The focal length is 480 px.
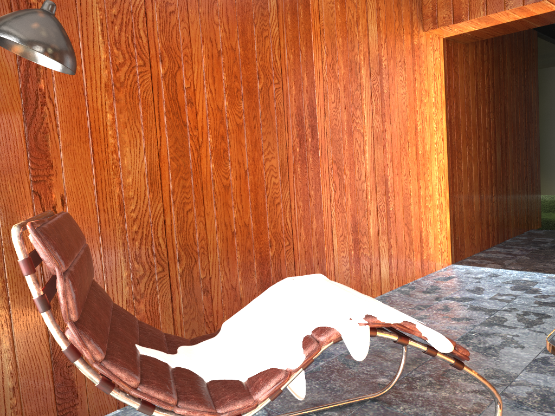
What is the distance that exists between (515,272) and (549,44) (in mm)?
5425

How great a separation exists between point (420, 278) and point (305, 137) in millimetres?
1688

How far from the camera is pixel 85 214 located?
1.91 m

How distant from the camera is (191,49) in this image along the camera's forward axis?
7.40 ft

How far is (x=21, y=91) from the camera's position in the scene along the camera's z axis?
1.73 metres

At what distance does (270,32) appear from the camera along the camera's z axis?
262 cm

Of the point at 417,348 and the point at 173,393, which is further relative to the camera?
the point at 417,348

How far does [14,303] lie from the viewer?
173 cm

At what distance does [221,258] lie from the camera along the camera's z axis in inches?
94.4

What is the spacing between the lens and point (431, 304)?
3.15 metres

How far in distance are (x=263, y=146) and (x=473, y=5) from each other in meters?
2.13

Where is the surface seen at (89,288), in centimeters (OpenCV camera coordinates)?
(-54, 23, 138)

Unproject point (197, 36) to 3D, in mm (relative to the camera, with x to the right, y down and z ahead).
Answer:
(-381, -815, 2276)

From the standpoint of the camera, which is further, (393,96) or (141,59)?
(393,96)

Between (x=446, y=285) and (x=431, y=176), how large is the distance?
36.4 inches

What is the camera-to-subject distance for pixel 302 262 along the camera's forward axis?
9.29ft

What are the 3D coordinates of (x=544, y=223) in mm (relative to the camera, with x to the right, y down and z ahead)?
(5153, 309, 9278)

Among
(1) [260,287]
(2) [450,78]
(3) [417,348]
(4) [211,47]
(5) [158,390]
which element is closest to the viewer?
(5) [158,390]

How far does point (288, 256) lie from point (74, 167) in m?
1.29

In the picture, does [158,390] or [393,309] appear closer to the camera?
[158,390]

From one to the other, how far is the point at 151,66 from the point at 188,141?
36 centimetres

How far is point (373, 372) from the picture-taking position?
219 centimetres

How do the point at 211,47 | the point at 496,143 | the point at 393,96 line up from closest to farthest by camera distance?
the point at 211,47 < the point at 393,96 < the point at 496,143
